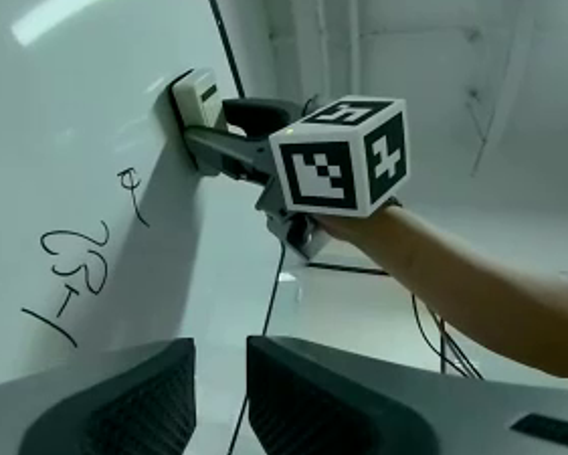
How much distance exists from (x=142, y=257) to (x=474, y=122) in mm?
2707

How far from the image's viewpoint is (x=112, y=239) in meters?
0.21

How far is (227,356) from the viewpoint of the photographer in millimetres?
467

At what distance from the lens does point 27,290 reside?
5.46 inches

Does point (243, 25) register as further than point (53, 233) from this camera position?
Yes

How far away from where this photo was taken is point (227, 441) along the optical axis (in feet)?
1.65

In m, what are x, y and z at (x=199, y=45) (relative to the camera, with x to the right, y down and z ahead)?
(-0.093, -0.213, 0.307)

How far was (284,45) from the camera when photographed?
77.07 inches

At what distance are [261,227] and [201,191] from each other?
0.840 feet

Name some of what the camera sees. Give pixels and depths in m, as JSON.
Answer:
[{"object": "eraser", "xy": [197, 102], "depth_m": 0.266}]

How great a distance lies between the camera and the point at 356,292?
2.34 meters

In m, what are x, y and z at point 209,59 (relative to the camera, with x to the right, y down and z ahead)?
(-0.087, -0.209, 0.336)

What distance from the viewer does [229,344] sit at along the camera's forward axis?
1.537 feet

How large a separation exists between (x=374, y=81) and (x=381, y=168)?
2.31 metres

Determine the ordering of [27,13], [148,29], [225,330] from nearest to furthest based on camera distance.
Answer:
[27,13] → [148,29] → [225,330]

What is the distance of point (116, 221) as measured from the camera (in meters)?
0.21

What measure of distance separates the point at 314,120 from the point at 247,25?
1.62m

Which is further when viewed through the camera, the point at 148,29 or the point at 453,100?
the point at 453,100
